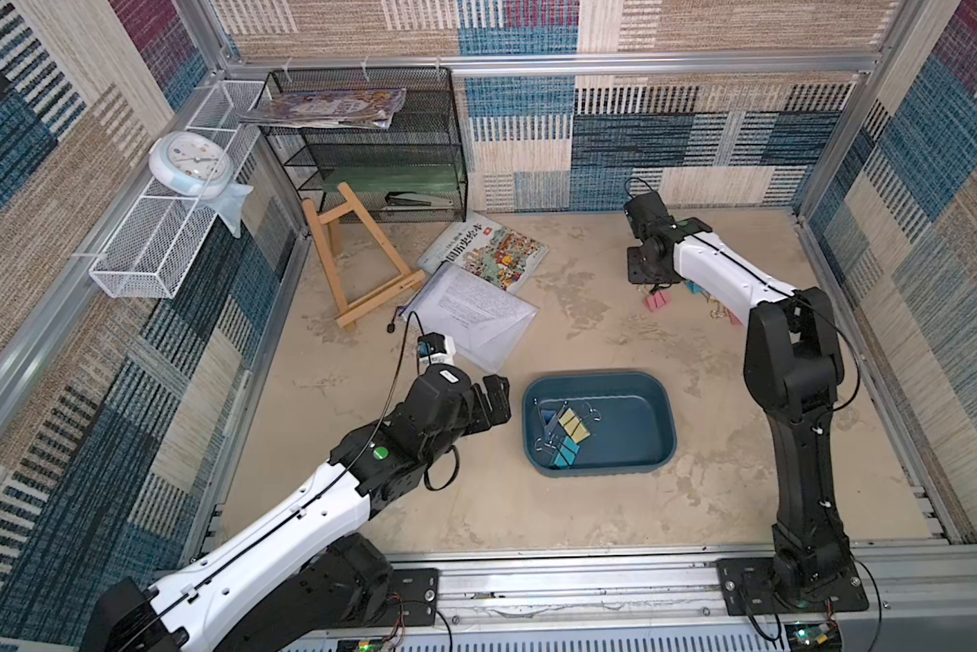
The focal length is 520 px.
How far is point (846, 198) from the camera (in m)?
1.107
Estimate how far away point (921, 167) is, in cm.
88.9
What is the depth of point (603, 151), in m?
1.140
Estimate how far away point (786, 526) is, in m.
0.665
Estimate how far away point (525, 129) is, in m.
1.094
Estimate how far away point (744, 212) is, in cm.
125.1
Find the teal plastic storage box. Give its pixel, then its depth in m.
(641, 440), 0.893 m
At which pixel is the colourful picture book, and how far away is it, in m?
(505, 256), 1.139 m
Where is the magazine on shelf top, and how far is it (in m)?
(363, 109), 0.883 m
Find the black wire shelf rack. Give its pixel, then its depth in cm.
(408, 170), 111.2 cm
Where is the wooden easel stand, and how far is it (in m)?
(409, 279), 1.050 m
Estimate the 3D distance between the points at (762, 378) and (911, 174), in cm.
58.7
